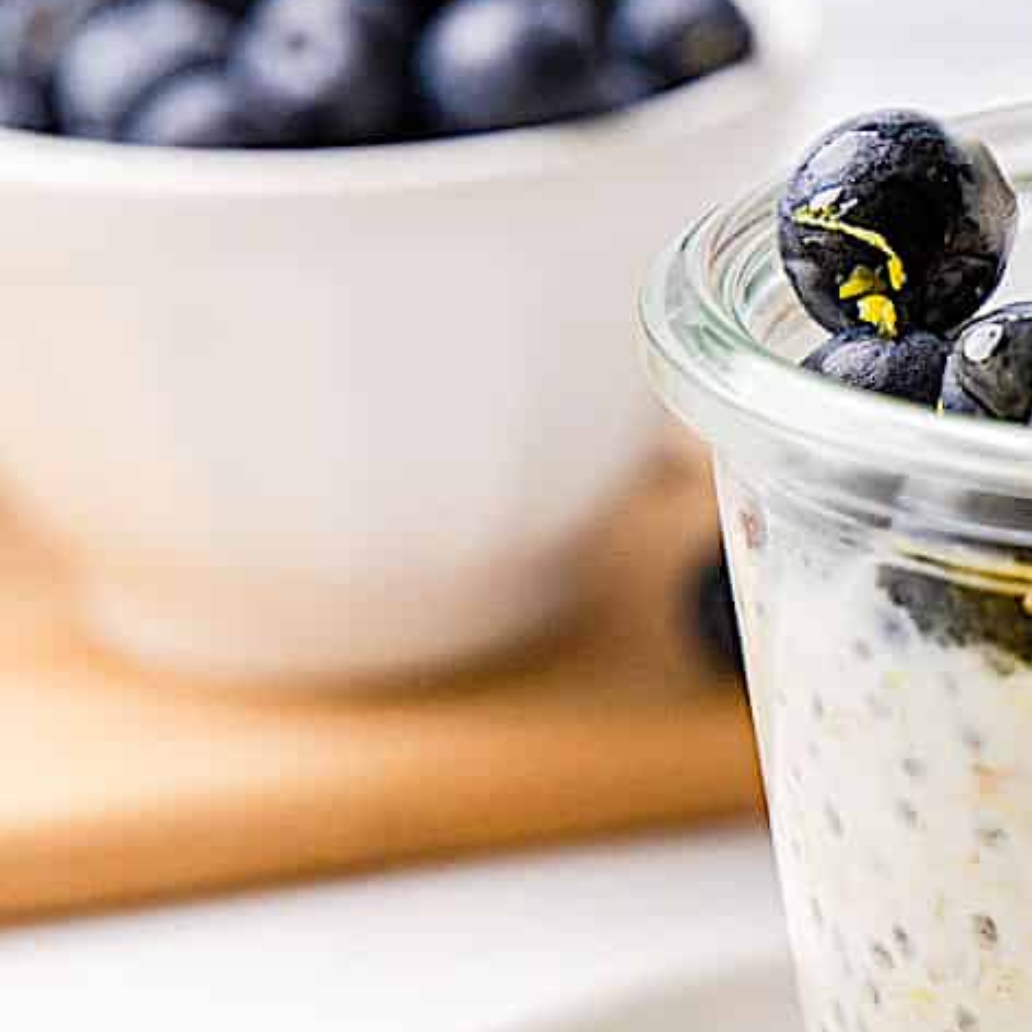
> Estimate the distance that separates the surface at 877,493 and the blueberry on top of jar at 895,224.
I'd say 29 mm.
> Estimate the distance that separates the surface at 475,853 and the surface at 160,788.
I'd say 30 mm.
> Say the depth of the blueberry on top of jar at 895,224.
Roughly 402 mm from the viewpoint.
> Which is farther away in this picture, the surface at 160,788 or the surface at 877,493?
The surface at 160,788 sits farther back.
> What's the depth to the surface at 475,853?
I'd estimate 577 mm.
> What's the depth of the surface at 678,71 in this frame?
The camera is 599 mm from the surface at 678,71.
